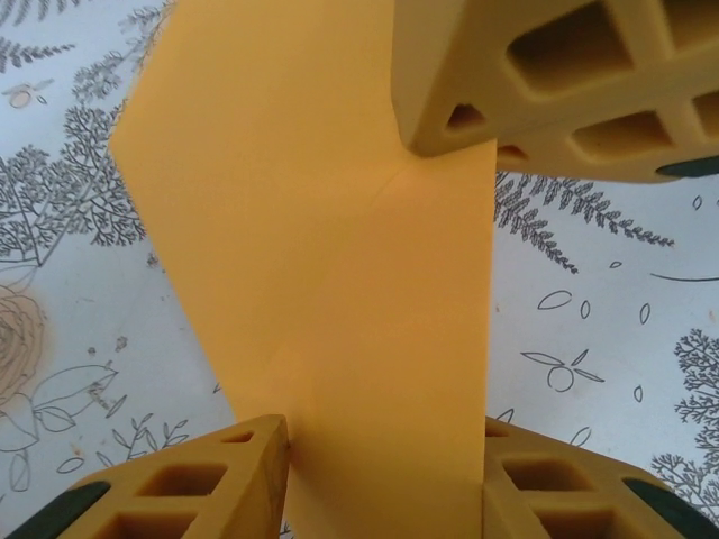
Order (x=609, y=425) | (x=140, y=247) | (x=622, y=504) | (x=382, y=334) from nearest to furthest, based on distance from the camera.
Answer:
(x=622, y=504), (x=382, y=334), (x=609, y=425), (x=140, y=247)

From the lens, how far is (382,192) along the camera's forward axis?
77 mm

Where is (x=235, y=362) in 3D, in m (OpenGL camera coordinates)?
(-0.031, -0.024, -0.115)

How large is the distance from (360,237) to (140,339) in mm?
84

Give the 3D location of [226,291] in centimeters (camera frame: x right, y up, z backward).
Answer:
(-3.3, -0.6, -11.3)

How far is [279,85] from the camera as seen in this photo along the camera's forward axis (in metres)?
0.10

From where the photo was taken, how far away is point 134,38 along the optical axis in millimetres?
164

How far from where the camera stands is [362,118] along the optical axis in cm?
8.2

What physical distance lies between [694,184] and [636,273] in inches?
1.32

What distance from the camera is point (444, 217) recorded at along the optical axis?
0.228ft

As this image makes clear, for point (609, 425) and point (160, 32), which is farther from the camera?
point (160, 32)

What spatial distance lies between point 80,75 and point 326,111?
12.7 cm

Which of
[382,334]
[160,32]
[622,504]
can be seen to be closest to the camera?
[622,504]

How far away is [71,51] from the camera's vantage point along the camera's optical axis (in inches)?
6.49

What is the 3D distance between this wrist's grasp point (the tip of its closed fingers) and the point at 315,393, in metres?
0.01

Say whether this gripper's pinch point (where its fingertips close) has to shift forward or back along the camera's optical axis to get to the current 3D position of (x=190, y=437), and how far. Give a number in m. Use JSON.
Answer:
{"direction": "forward", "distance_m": 0.027}

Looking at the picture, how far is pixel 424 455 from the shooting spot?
7.5 centimetres

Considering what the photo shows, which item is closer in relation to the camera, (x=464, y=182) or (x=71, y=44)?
(x=464, y=182)

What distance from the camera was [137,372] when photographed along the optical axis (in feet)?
0.42

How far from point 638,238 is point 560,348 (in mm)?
40

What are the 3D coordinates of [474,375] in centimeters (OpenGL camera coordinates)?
(1.9, -1.7, -6.9)

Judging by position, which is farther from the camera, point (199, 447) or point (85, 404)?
point (85, 404)

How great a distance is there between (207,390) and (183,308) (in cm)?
2.4

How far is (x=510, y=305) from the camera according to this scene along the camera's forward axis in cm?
12.2

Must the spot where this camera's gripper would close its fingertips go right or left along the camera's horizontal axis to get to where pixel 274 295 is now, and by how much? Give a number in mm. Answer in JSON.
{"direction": "left", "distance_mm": 20}

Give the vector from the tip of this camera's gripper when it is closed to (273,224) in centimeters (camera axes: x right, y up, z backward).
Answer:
(-2.0, 4.5, -0.5)

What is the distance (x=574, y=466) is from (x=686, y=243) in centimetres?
9.0
